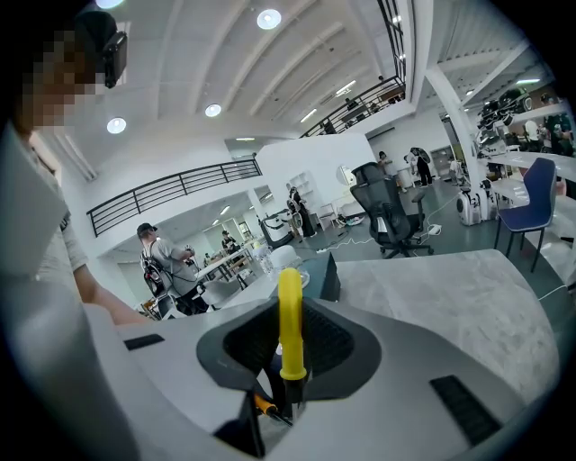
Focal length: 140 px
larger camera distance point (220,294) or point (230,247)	Point (230,247).
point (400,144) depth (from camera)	336 centimetres.
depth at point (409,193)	324 centimetres.
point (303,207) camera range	347 centimetres.
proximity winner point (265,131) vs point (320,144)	Point (320,144).
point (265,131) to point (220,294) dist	702 centimetres.
